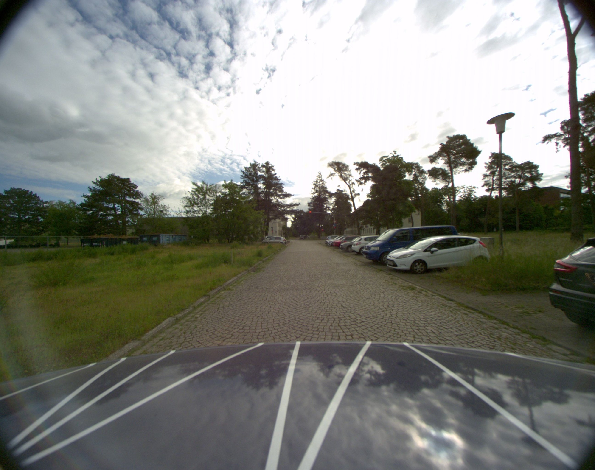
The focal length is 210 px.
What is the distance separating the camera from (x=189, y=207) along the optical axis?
101 ft

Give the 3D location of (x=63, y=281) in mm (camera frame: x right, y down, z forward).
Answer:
(-7673, 1424, 6816)

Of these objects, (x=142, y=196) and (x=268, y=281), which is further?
(x=142, y=196)

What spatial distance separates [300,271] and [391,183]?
28772 millimetres

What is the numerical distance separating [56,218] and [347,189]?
3008 inches

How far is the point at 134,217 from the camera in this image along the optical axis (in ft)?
185

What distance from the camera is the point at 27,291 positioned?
6.65m

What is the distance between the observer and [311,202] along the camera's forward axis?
78.4 metres

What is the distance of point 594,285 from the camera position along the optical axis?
2.83m

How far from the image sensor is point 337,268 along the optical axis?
33.8ft

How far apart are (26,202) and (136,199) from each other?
28.6 meters

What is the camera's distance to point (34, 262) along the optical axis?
499 inches

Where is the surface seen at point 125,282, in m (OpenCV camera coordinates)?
(-6.13, 1.59, 7.39)

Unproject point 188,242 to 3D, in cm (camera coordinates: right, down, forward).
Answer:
(-1504, 77, 2859)

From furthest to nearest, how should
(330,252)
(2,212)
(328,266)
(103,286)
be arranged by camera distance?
(2,212) > (330,252) > (328,266) > (103,286)

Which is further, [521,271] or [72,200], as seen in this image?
[72,200]

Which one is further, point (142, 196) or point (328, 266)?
point (142, 196)

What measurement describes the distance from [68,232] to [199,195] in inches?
2096

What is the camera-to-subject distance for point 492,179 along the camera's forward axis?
2168 inches

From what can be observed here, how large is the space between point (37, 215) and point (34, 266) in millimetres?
74029

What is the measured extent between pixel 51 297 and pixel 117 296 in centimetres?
137

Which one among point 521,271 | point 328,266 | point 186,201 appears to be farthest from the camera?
point 186,201

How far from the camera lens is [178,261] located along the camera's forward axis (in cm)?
1118
